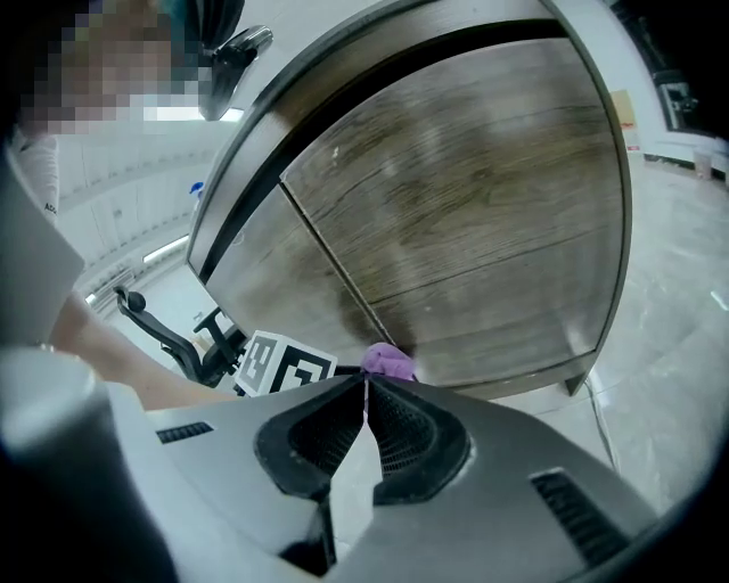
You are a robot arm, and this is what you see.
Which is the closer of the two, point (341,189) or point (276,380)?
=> Point (276,380)
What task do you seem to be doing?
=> Wiping the wooden cabinet
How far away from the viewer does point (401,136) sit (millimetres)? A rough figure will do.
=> 122 millimetres
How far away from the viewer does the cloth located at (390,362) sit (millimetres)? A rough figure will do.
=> 243 millimetres
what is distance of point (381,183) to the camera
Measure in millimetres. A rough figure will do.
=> 152 millimetres
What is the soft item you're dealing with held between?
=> The gripper's jaws
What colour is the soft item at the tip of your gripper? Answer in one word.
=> Purple
